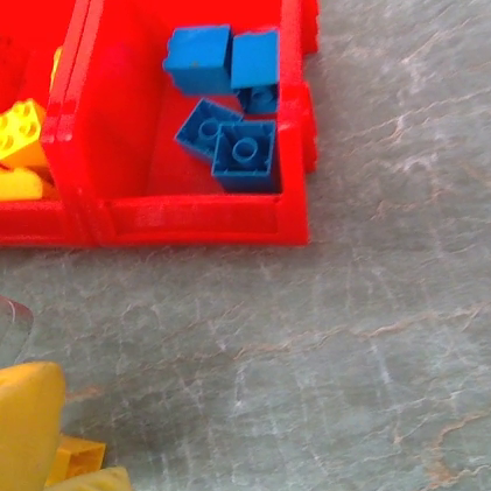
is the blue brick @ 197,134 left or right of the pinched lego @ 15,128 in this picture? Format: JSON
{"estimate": "right"}
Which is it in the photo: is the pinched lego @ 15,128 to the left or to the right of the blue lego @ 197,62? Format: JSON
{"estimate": "left"}
